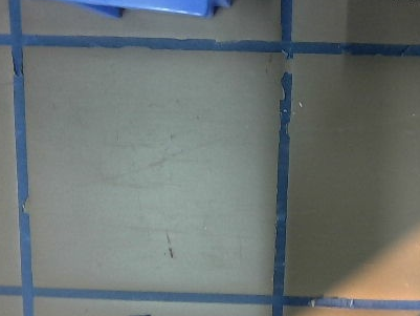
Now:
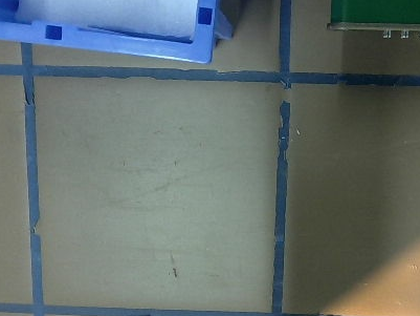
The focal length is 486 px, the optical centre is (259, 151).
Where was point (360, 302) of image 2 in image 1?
[366, 284]
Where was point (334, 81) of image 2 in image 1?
[338, 51]
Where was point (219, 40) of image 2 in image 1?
[217, 7]
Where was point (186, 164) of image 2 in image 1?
[183, 138]
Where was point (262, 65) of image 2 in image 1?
[262, 34]
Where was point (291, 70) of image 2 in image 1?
[293, 40]
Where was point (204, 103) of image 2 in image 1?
[202, 74]
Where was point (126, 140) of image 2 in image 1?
[119, 113]
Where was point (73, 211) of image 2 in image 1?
[65, 188]
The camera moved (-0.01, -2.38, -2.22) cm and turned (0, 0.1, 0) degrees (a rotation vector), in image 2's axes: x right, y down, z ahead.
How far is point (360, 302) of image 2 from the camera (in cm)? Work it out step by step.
Match in image 1: (366, 284)
Lens distortion: small
With the camera's turn undone = (366, 284) rotated by (0, -0.1, 0) degrees = (365, 284)
Shift in y = 284 - 302 = -18 px
Pixels from centre = 284 - 151 = 133 px
Depth = (focal length * move down - pixels from centre * move ahead) / shift = (486 * (-2.38) - 133 * (-2.22)) / (-18) = (-1156.68 - (-295.26)) / (-18) = -861.42 / (-18) = 47.9 cm
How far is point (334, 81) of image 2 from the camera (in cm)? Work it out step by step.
Match in image 1: (338, 51)
Lens distortion: small
With the camera's turn undone = (338, 51) rotated by (0, -0.1, 0) degrees = (337, 51)
Shift in y = 51 - 81 = -30 px
Pixels from centre = 51 - 151 = -100 px
Depth = (focal length * move down - pixels from centre * move ahead) / shift = (486 * (-2.38) - (-100) * (-2.22)) / (-30) = (-1156.68 - 222) / (-30) = -1378.68 / (-30) = 46.0 cm
